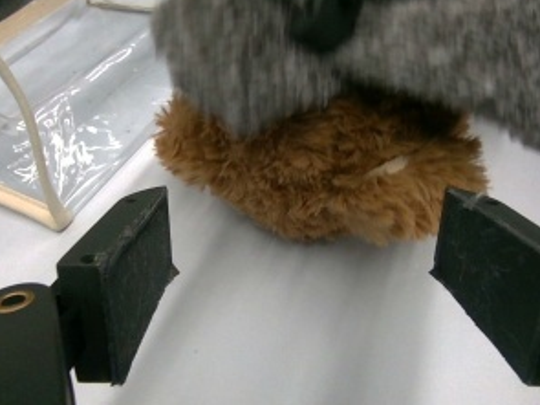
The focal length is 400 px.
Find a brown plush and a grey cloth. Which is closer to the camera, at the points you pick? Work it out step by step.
Brown plush: at (319, 176), depth ~ 16.4 cm
Grey cloth: at (394, 48), depth ~ 12.2 cm
Comparison: 12.2 < 16.4
Answer: grey cloth
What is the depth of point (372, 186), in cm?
15.8
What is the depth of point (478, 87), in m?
0.120
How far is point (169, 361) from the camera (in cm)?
18.1
